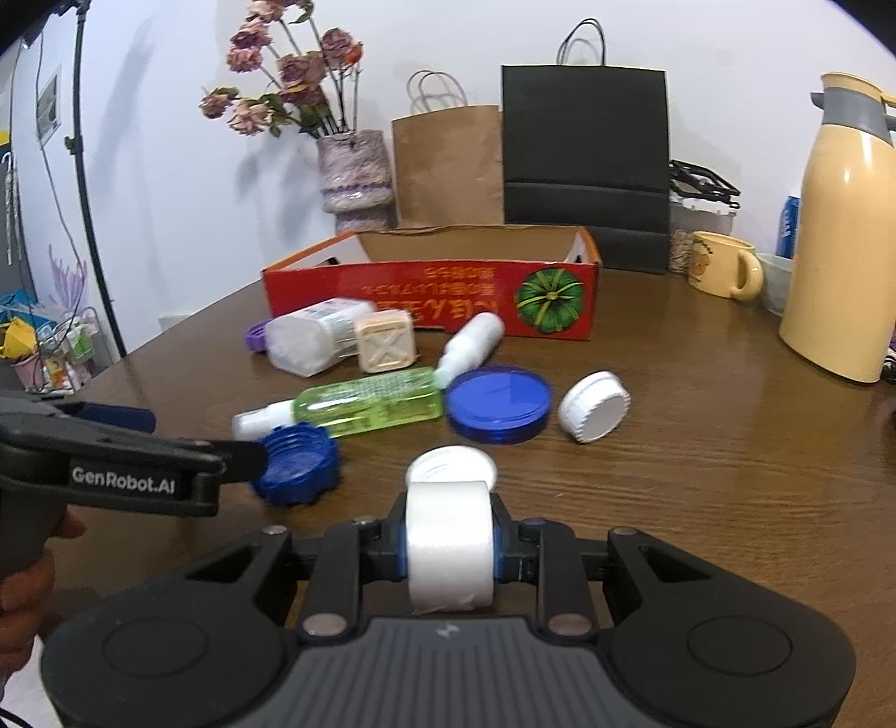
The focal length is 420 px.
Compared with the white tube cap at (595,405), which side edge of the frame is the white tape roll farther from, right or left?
right
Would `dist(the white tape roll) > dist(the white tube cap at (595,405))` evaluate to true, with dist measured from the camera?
no
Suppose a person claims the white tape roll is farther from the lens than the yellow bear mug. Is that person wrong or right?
wrong
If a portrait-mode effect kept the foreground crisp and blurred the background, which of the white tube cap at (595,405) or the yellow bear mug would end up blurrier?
the yellow bear mug
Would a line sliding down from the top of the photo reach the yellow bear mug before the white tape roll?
yes
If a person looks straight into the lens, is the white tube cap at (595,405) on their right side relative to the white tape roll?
no
